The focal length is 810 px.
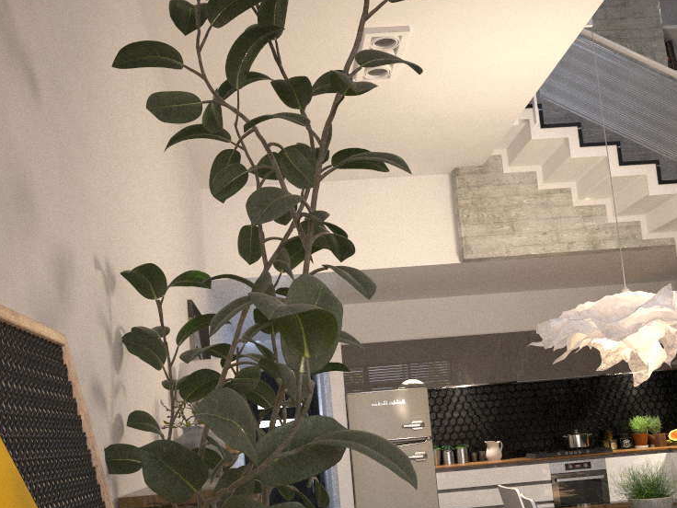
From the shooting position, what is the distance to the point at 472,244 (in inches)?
281

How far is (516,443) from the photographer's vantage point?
880cm

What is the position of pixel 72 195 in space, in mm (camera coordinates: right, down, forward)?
(-779, -169, 2406)

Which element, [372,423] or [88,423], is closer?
[88,423]

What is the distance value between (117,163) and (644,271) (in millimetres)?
6769

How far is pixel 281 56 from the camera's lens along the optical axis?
4949mm

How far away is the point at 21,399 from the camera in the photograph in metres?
1.45

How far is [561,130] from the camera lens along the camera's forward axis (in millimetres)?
6507

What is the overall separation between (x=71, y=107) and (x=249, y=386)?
100 centimetres

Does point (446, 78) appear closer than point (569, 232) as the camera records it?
Yes

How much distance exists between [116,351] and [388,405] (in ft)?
18.2

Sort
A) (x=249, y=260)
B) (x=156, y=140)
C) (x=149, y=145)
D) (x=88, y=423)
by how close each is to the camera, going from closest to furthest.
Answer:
(x=88, y=423), (x=249, y=260), (x=149, y=145), (x=156, y=140)

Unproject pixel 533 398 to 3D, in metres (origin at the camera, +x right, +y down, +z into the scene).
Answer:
(2.17, 1.59, 8.92)

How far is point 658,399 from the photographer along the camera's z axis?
29.6ft

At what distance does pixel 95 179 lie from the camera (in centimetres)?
276

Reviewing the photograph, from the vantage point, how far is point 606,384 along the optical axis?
29.6 ft

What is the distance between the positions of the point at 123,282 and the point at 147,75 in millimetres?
1627

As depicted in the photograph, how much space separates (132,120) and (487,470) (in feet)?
18.9

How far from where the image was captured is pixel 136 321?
3317 millimetres

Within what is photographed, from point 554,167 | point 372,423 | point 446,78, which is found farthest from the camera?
point 372,423

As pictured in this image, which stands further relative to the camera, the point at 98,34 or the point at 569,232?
the point at 569,232

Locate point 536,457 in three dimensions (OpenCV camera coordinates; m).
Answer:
(2.05, 2.10, 8.28)

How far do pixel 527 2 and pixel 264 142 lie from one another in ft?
9.91
